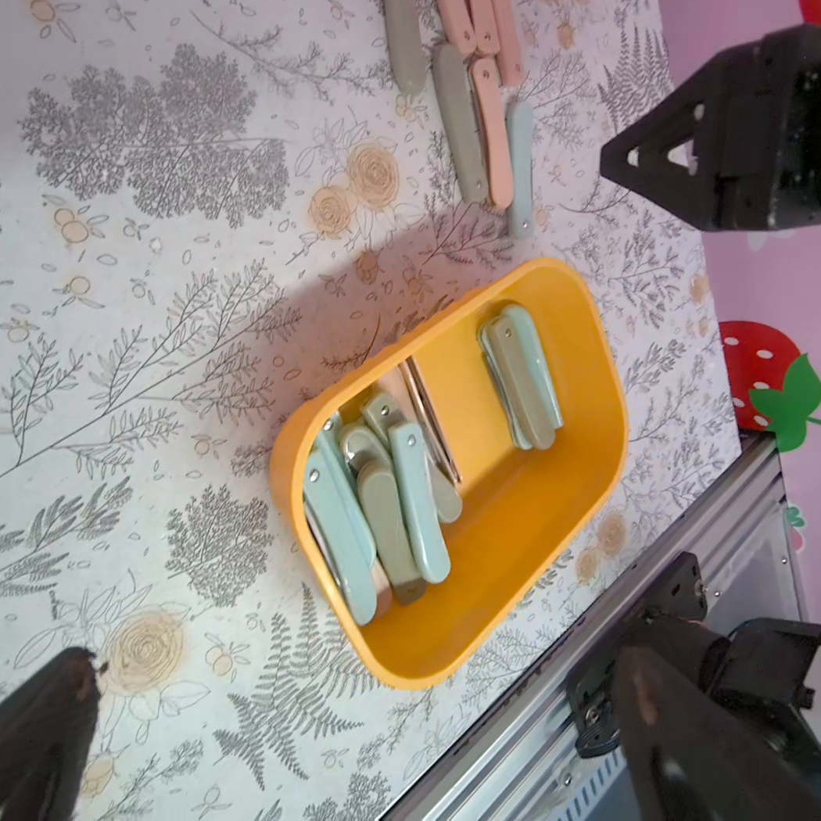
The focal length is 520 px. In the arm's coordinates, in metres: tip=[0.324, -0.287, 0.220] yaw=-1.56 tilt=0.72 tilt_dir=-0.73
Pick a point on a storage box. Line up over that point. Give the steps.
Storage box: at (536, 493)
Where the gripper would land: (162, 487)
Gap right in the picture ≈ 0.250 m
Gap up in the picture ≈ -0.022 m
Picture right, in the arm's axes = (cos(yaw), sin(yaw)) = (cos(-1.56), sin(-1.56)) = (0.011, -1.000)
Picture up, in the arm's axes = (-sin(yaw), cos(yaw)) = (1.000, 0.011)
Move = gap right × picture right + gap up × picture up = 0.250 × (0.011, -1.000) + (-0.022) × (1.000, 0.011) = (-0.019, -0.250) m
Target = tip + move = (0.324, -0.287) + (-0.019, -0.250) = (0.305, -0.537) m
Length of the move = √((-0.019)² + (-0.250)²) = 0.251 m
Lined up to begin with (within 0.02 m)? 0.251 ≥ 0.02, so no
